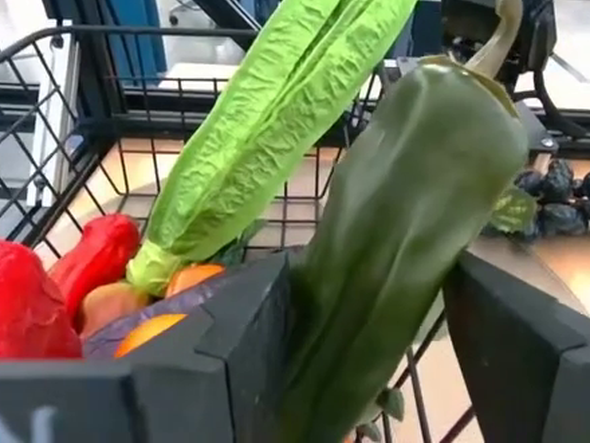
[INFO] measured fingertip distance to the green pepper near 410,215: 2.6 centimeters
